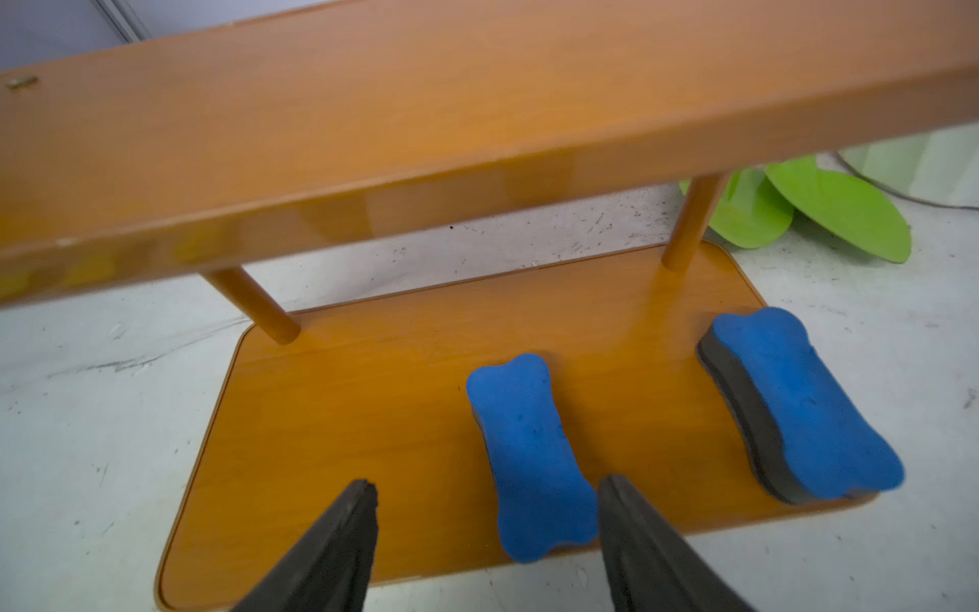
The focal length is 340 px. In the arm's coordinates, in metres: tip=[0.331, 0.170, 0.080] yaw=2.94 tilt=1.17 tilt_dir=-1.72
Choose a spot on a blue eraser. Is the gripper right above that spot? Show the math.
Blue eraser: pixel (548, 500)
Going straight down, the gripper lands at: (498, 521)
Offset right in the picture ≈ 0.018 m
Offset up in the picture ≈ 0.006 m
Picture right, in the arm's axes = (cos(yaw), sin(yaw)) = (cos(2.94), sin(2.94)) = (-0.980, 0.200)
Picture up, in the arm's axes = (-sin(yaw), cos(yaw)) = (-0.200, -0.980)
Move = offset right * picture right + offset up * picture up = 0.018 * (-0.980, 0.200) + 0.006 * (-0.200, -0.980) = (-0.019, -0.002) m
Target = tip + move = (0.331, 0.170) + (-0.019, -0.002) = (0.312, 0.168) m
Distance to move = sqrt((-0.019)^2 + (-0.002)^2) = 0.019 m
Lined up (within 0.02 m)? 0.019 < 0.02, so yes
